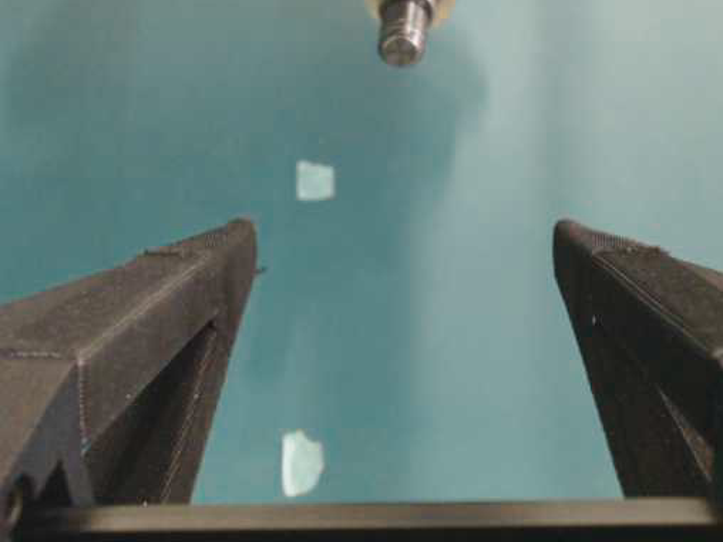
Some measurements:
### I need the length of the small pale scrap at (302, 453). In m, please.
It's 0.016m long.

### Edge to edge, how wide is the small pale scrap at (302, 453)? In m, please.
About 0.011m across.

### How far into the scene is the small pale scrap at (302, 453), counting from the camera? In m, please.
Roughly 0.244m.

